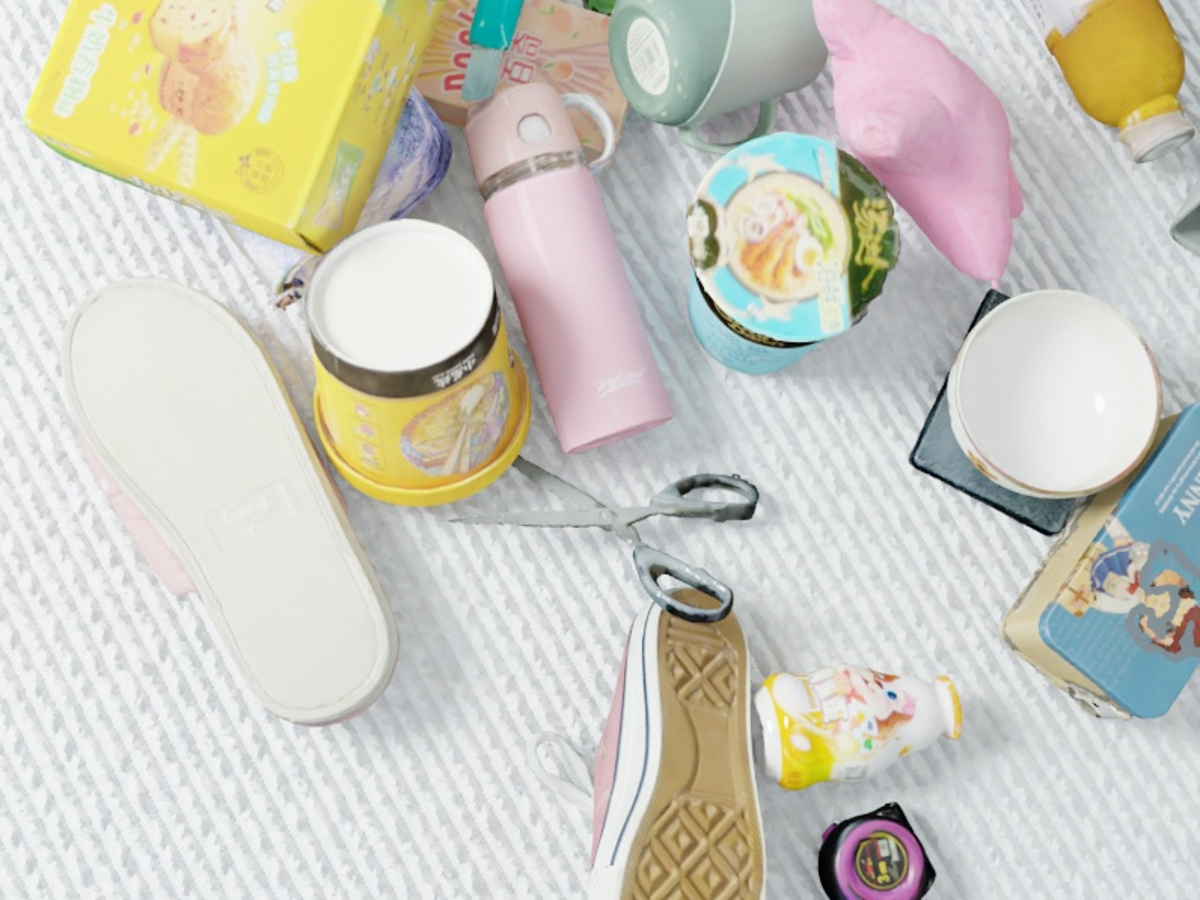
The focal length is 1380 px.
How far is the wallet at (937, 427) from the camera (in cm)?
80.5
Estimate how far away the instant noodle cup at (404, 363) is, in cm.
72.2
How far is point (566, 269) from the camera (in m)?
0.736
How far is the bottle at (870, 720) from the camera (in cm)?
74.2
